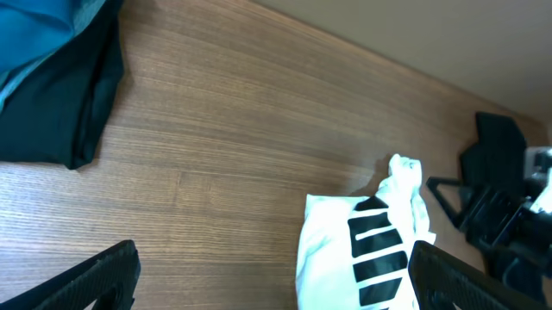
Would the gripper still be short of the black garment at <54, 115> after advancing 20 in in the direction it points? no
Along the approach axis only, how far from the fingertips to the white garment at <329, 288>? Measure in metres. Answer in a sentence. To be level with the white garment at <329, 288>, the gripper must still advance 0.161 m.
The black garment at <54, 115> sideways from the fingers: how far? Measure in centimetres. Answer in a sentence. Measured left/right from the fingertips, the black garment at <54, 115> sits 20.9 cm left.
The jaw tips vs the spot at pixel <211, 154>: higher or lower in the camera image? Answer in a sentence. In the camera image, the jaw tips appear lower than the spot at pixel <211, 154>.
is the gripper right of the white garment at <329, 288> no
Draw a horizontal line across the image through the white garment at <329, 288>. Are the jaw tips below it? No.
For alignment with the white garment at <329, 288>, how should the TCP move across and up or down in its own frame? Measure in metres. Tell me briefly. It's 0.064 m right and 0.219 m down.
